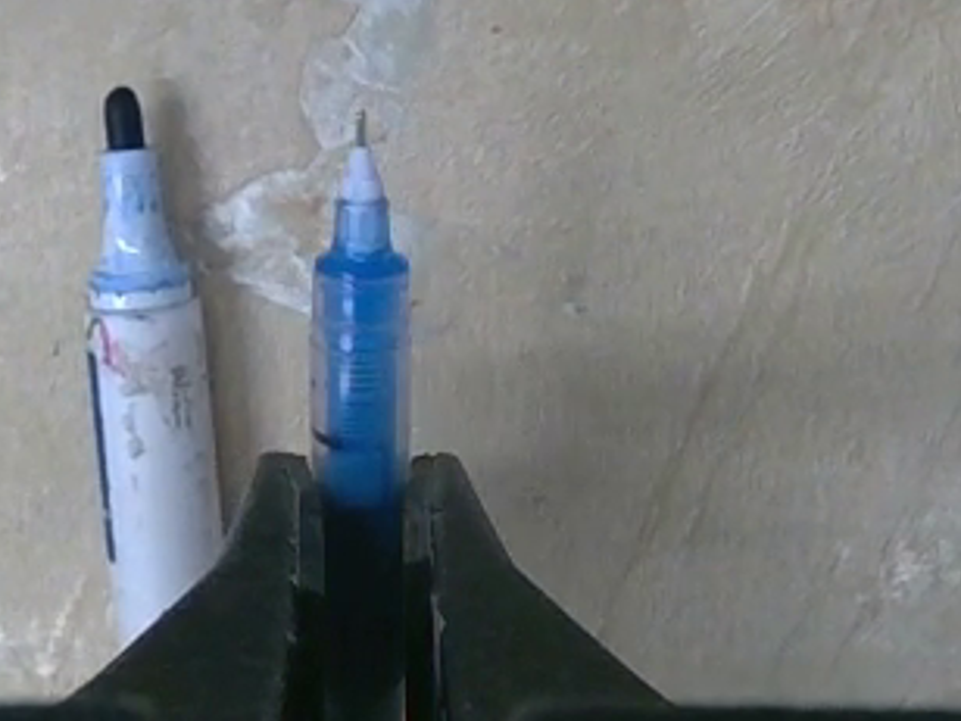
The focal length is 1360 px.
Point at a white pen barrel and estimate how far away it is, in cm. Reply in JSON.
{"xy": [145, 344], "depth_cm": 16.3}
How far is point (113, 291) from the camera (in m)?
0.16
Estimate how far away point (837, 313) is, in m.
0.16
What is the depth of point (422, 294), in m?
0.17
